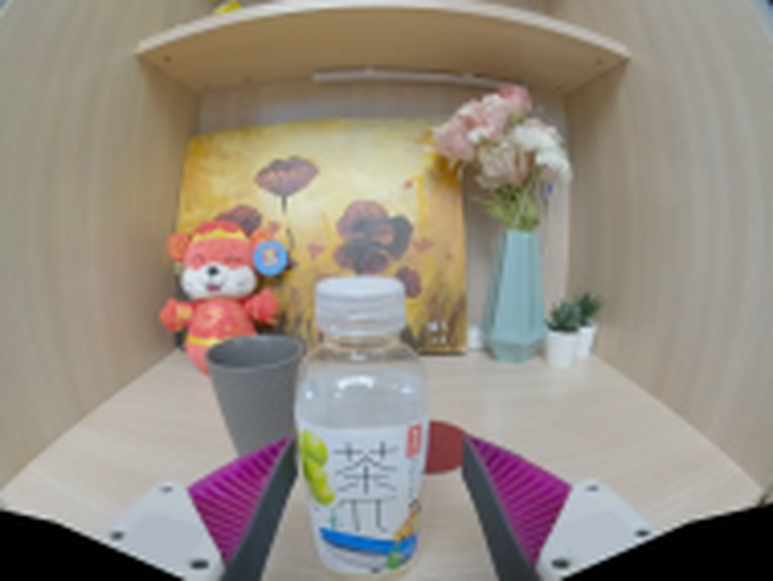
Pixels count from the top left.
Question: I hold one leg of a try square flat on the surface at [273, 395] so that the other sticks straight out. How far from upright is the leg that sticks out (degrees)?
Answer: 82

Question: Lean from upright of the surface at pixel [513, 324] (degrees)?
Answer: 8

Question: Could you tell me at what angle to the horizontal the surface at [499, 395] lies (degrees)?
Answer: 0

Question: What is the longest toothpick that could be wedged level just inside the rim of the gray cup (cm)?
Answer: 8.3

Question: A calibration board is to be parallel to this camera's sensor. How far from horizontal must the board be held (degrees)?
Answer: 80

